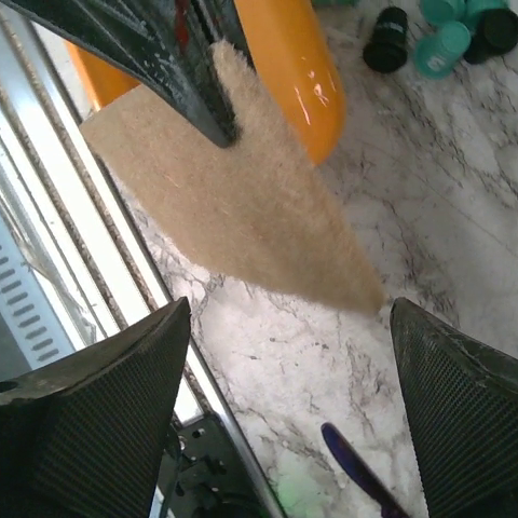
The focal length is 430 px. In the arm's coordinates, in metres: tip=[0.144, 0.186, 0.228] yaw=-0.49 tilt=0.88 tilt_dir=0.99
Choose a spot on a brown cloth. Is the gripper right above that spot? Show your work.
Brown cloth: at (247, 209)
Spot straight below the gripper: (266, 281)
Gap right in the image ≈ -0.012 m
Gap up in the image ≈ 0.037 m
Image right, in the arm's axes = (cos(yaw), sin(yaw)) = (cos(-0.49), sin(-0.49)) = (0.882, -0.471)
Image up, in the arm's axes = (-sin(yaw), cos(yaw)) = (0.471, 0.882)
Move = gap right × image right + gap up × image up = -0.012 × (0.882, -0.471) + 0.037 × (0.471, 0.882) = (0.007, 0.038) m
Goal = tip + move = (0.144, 0.186) + (0.007, 0.038) = (0.151, 0.224) m
Distance to move = √(0.007² + 0.038²) = 0.039 m
Lined up (within 0.02 m)? 0.039 ≥ 0.02, so no
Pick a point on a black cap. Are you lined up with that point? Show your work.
Black cap: at (500, 29)
Spot straight below the gripper: (266, 281)
Gap right in the image ≈ 0.181 m
Gap up in the image ≈ 0.196 m
Image right, in the arm's axes = (cos(yaw), sin(yaw)) = (cos(-0.49), sin(-0.49)) = (0.882, -0.471)
Image up, in the arm's axes = (-sin(yaw), cos(yaw)) = (0.471, 0.882)
Move = gap right × image right + gap up × image up = 0.181 × (0.882, -0.471) + 0.196 × (0.471, 0.882) = (0.252, 0.088) m
Goal = tip + move = (0.144, 0.186) + (0.252, 0.088) = (0.396, 0.274) m
Distance to move = √(0.252² + 0.088²) = 0.267 m
Lined up (within 0.02 m)? 0.267 ≥ 0.02, so no
